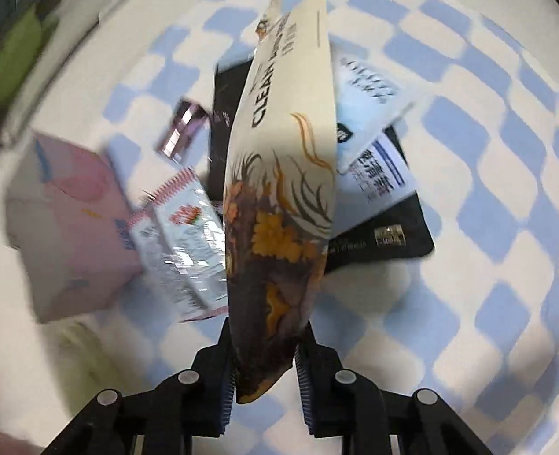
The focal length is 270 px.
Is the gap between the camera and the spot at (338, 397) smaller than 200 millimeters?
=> Yep
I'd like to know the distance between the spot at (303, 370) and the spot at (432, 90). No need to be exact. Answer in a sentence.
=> The spot at (303, 370) and the spot at (432, 90) are 216 millimeters apart.
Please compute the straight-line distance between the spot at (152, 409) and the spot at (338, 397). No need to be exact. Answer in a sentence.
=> The actual distance between the spot at (152, 409) and the spot at (338, 397) is close to 53 millimeters.
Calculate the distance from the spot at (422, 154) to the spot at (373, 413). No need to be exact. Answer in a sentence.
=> The distance of the spot at (422, 154) from the spot at (373, 413) is about 175 millimeters.
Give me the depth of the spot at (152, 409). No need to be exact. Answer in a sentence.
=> The spot at (152, 409) sits 53 millimeters from the camera.
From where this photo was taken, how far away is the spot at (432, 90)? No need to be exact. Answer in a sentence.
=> The estimated depth of the spot at (432, 90) from the camera is 172 millimeters.
